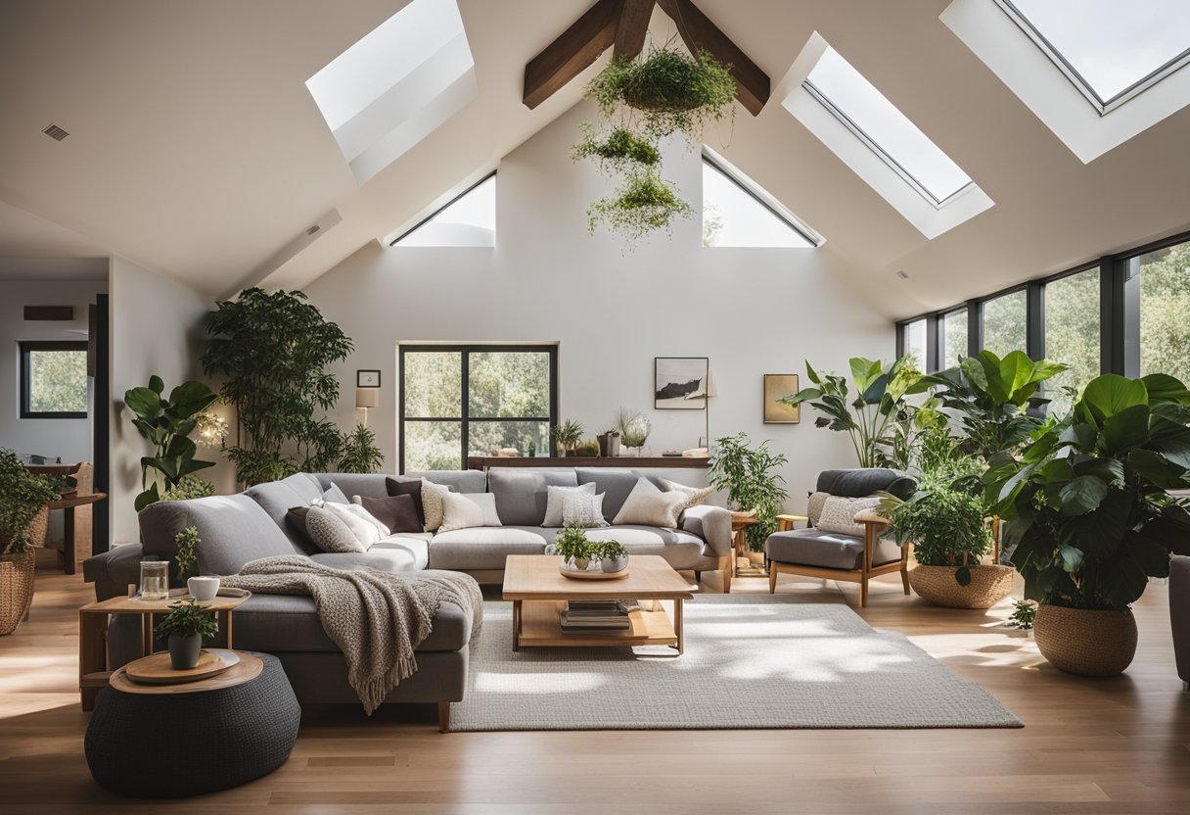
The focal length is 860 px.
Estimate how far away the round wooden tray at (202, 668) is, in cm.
295.9
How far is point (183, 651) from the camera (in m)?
2.951
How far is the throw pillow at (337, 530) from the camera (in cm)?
512.5
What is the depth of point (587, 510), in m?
6.562
